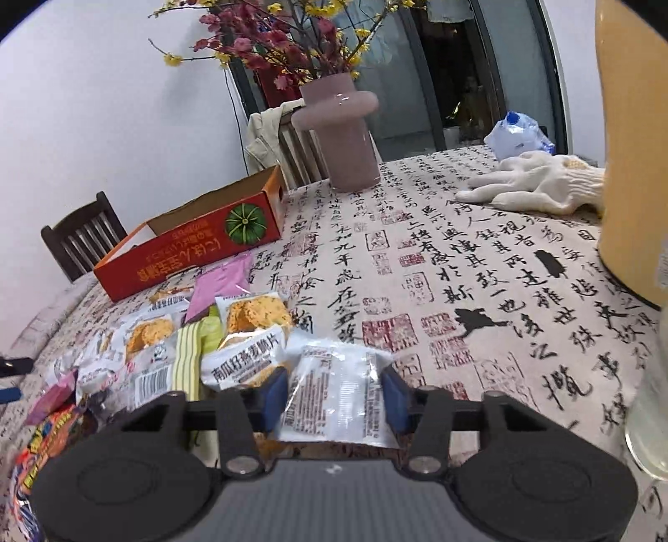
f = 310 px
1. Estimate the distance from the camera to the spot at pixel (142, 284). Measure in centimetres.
42
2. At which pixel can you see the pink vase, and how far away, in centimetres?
(346, 137), 44 cm
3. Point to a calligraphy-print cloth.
(459, 292)
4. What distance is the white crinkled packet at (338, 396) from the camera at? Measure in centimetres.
12
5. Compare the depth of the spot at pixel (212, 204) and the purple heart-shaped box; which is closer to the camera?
Not in this picture.
